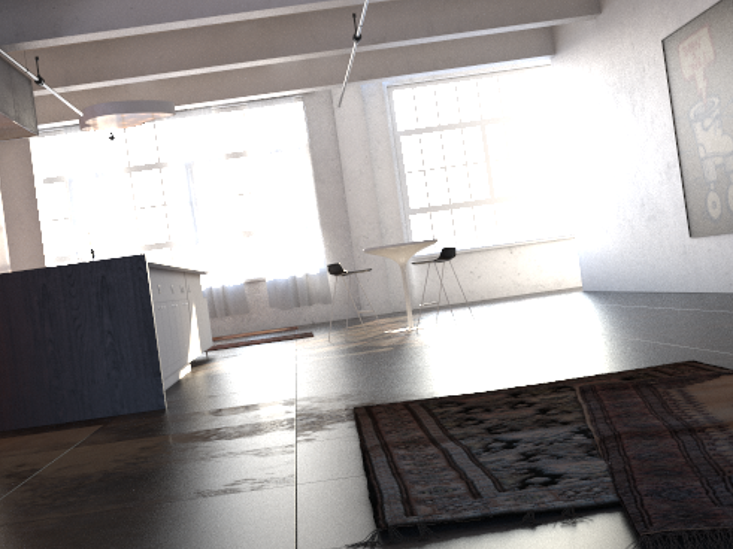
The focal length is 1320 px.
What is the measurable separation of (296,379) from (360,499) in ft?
17.3

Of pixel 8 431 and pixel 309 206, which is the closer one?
pixel 8 431

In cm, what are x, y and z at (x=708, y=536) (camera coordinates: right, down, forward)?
(68, 52, 268)

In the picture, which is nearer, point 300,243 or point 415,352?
point 415,352

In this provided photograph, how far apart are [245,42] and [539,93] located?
756cm

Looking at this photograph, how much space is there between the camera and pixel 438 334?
12.6 meters

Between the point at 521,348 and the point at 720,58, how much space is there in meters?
4.65

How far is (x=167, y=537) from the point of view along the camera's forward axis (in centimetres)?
358

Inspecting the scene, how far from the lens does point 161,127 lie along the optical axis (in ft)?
71.6

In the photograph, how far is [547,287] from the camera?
22219mm

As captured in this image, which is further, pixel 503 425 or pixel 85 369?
pixel 85 369

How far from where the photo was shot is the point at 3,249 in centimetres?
1428

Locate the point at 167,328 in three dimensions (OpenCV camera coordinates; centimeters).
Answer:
(-151, 41, 1001)

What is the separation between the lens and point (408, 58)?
19.2 m

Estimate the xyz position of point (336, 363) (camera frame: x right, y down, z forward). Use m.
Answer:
(-0.23, 0.69, 10.30)

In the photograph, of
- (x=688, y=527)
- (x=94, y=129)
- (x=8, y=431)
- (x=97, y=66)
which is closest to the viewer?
(x=688, y=527)

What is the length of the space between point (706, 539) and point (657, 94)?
40.5 ft

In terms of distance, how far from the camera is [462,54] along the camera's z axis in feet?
63.1

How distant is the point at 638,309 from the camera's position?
12.3 metres

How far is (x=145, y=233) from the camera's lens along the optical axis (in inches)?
859

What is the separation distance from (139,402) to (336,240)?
13901 millimetres

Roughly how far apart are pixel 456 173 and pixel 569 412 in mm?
17347

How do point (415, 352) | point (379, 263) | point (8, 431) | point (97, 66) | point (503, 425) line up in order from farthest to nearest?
point (379, 263)
point (97, 66)
point (415, 352)
point (8, 431)
point (503, 425)
